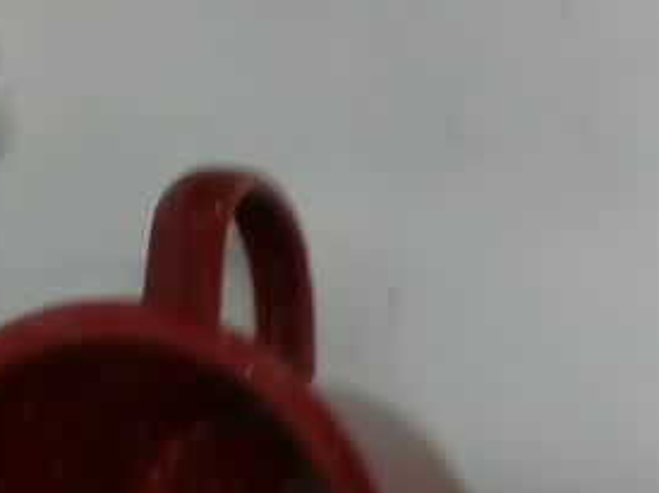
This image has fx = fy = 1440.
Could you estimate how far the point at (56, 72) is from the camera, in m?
0.325 m
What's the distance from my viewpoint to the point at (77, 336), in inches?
8.3 in
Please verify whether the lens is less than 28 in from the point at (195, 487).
Yep
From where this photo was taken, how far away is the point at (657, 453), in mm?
270 mm
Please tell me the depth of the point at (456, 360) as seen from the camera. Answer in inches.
11.2 in
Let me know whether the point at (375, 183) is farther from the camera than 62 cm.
Nope
